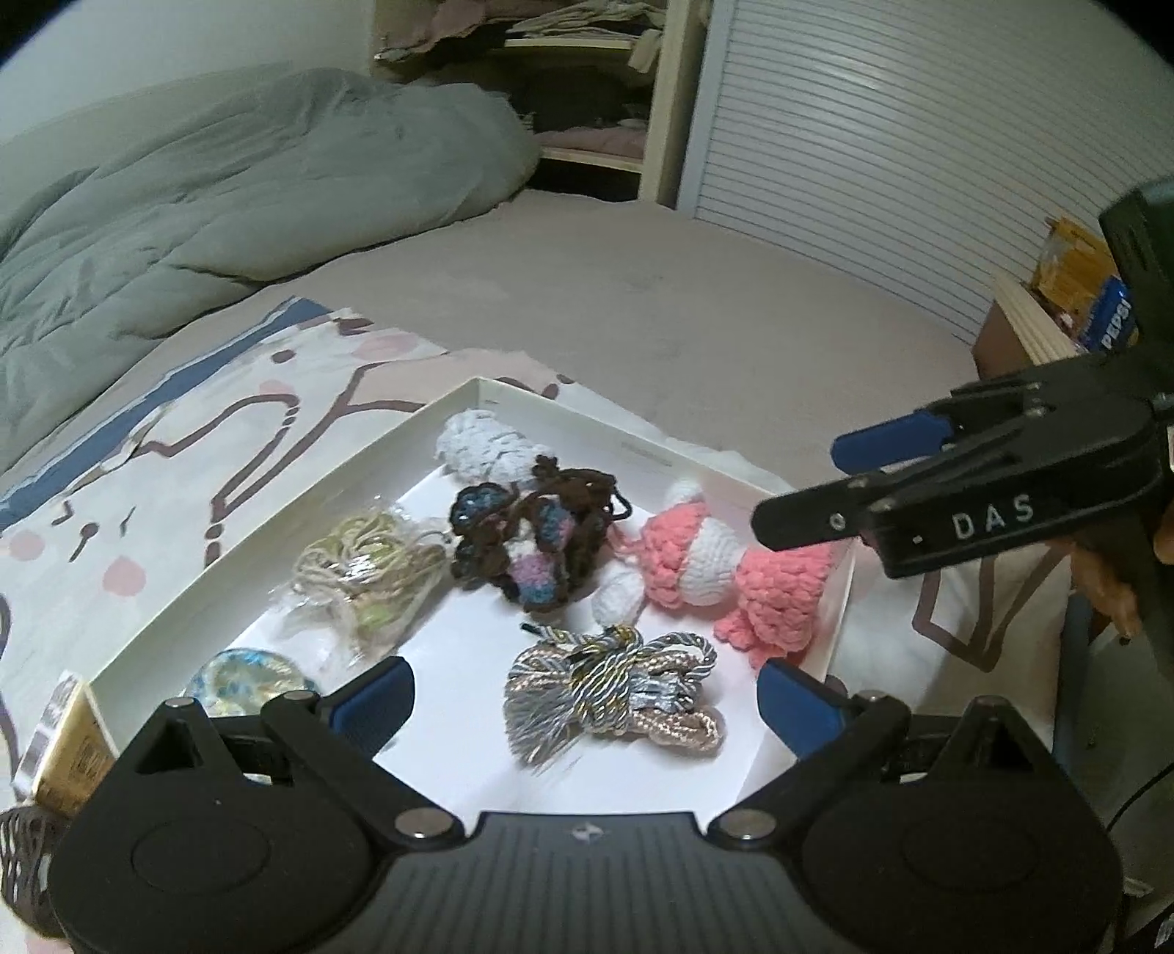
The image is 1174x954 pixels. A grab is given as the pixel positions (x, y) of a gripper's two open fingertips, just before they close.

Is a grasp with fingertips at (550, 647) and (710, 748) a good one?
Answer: No

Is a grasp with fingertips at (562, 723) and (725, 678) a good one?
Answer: No

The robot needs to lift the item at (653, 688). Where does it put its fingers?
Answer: [[621, 618], [635, 789]]

